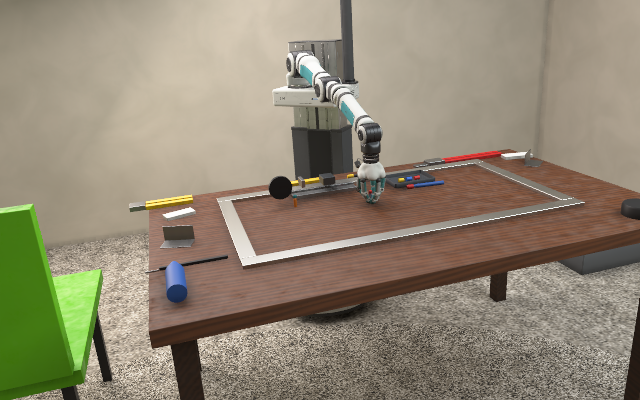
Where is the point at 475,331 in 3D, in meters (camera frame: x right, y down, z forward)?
(0.735, 0.621, 2.483)

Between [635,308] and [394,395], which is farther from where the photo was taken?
[635,308]

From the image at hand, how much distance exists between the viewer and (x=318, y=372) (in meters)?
2.268

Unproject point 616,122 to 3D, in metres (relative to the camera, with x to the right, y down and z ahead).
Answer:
(2.196, -0.574, 3.893)

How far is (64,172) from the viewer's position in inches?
143.57

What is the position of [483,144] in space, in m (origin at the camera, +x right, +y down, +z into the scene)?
(1.426, -0.484, 4.585)

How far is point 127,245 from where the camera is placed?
146.67 inches

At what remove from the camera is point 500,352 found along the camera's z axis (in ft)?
7.617

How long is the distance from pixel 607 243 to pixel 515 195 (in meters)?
0.418

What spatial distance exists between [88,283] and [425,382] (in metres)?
1.422

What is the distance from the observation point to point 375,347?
7.914ft

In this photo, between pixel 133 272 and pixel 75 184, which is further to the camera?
pixel 75 184

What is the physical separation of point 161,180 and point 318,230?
242.8 cm

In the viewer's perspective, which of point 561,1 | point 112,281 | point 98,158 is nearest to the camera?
point 112,281

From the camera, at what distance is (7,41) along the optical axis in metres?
3.316

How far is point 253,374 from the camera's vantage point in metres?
2.282

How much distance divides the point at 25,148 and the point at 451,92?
321.6cm

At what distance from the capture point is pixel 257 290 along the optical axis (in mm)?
1379

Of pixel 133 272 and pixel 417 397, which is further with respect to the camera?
pixel 133 272

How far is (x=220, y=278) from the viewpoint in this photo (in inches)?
57.34

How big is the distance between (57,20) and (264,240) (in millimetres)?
2586

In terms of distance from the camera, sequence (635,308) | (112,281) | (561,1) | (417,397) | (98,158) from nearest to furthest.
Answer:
(417,397) < (635,308) < (112,281) < (98,158) < (561,1)

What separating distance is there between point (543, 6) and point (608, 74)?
864 millimetres
